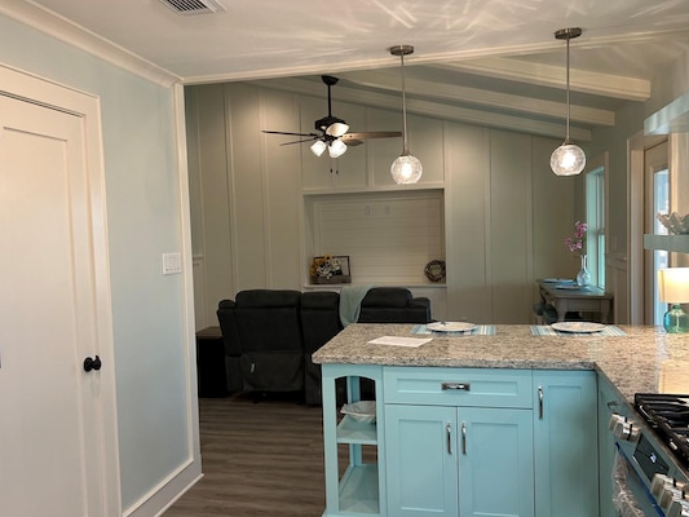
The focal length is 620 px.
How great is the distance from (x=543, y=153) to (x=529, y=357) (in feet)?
16.3

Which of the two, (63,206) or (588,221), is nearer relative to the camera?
(63,206)

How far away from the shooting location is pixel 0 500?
2200mm

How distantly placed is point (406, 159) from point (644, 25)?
123 cm

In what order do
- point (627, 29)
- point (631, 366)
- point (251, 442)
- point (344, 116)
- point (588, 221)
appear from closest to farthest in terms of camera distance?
point (631, 366)
point (627, 29)
point (251, 442)
point (588, 221)
point (344, 116)

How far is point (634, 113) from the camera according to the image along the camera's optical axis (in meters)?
4.34

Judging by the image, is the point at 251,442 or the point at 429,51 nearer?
the point at 429,51

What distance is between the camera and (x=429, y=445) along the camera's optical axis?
2685 millimetres

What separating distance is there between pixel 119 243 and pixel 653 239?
98.4 inches

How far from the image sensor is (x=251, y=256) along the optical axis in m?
7.63

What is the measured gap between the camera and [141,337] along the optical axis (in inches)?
125

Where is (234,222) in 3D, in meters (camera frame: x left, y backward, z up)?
(1.35, -7.64, 0.43)

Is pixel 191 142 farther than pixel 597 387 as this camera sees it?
Yes

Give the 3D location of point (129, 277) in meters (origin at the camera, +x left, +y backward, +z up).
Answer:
(1.06, -3.06, -0.09)

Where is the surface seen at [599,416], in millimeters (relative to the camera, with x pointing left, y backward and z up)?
(-1008, -2474, -628)

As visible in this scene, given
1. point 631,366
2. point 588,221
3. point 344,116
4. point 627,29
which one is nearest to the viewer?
point 631,366

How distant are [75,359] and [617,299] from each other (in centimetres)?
387

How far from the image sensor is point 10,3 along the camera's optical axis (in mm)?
2298

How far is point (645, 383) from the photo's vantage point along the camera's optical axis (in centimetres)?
211

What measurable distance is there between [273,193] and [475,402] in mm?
5319

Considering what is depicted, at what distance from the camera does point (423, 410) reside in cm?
268

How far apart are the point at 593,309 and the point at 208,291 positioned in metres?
4.50

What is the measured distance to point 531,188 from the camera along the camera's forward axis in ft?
23.3
